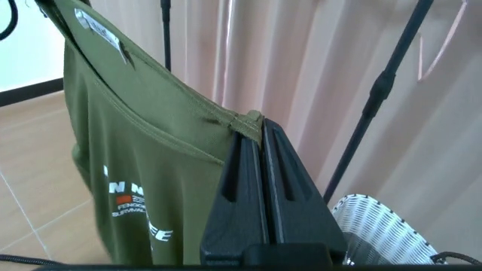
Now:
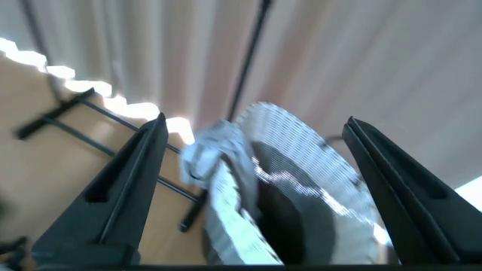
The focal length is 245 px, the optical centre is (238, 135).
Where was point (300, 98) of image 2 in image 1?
[402, 191]
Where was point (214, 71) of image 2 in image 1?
[307, 153]
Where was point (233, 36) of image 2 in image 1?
[330, 125]
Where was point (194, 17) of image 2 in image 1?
[294, 107]
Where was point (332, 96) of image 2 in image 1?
[445, 194]
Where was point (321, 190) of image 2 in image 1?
out of view
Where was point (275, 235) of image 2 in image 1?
out of view
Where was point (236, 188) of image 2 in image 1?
out of view
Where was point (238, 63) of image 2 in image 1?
[333, 149]
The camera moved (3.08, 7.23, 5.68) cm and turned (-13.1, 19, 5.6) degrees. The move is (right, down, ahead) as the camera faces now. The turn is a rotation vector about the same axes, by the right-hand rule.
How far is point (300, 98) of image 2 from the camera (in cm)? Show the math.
In image 1: (402, 191)
Lens distortion: small
With the camera's turn undone = (402, 191) rotated by (13.1, -19, -5.6) degrees = (302, 120)
Disparity in y = 120 - 98 = 22 px
Pixels from centre = 120 - 135 = -15 px
Depth = (focal length × move down - pixels from centre × move ahead) / disparity = (245 × 7.23 - (-15) × 5.68) / 22 = (1771.35 - (-85.2)) / 22 = 1856.55 / 22 = 84.4 cm
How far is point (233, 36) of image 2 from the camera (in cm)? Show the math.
In image 1: (330, 125)
Lens distortion: small
With the camera's turn undone = (330, 125) rotated by (13.1, -19, -5.6) degrees = (242, 65)
Disparity in y = 65 - 36 = 29 px
Pixels from centre = 65 - 135 = -70 px
Depth = (focal length × move down - pixels from centre × move ahead) / disparity = (245 × 7.23 - (-70) × 5.68) / 29 = (1771.35 - (-397.6)) / 29 = 2168.95 / 29 = 74.8 cm
